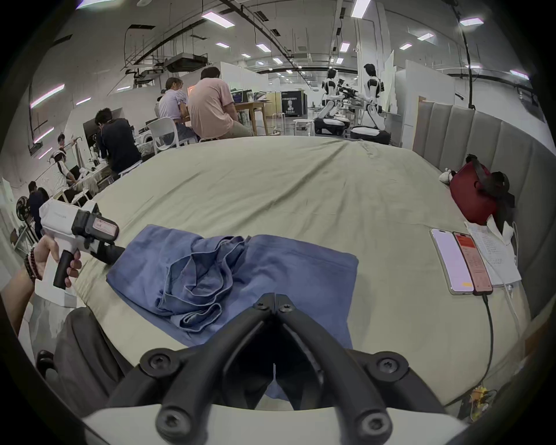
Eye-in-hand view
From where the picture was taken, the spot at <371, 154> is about 62 cm away.
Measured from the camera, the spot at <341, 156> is 58 cm away.
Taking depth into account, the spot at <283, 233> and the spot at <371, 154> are 62 cm apart.
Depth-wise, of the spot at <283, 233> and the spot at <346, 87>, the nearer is the spot at <283, 233>.
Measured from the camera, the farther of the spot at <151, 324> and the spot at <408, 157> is the spot at <408, 157>.
